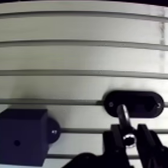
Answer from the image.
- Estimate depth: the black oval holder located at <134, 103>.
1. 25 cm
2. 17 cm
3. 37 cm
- 3
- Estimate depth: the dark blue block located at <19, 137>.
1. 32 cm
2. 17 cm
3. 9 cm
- 1
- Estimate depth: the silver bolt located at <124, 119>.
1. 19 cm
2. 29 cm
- 1
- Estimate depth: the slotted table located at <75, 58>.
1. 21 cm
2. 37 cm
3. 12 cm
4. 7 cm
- 2
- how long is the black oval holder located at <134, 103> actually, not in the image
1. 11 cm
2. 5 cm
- 1
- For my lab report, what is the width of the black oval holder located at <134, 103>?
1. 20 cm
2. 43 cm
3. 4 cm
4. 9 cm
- 3
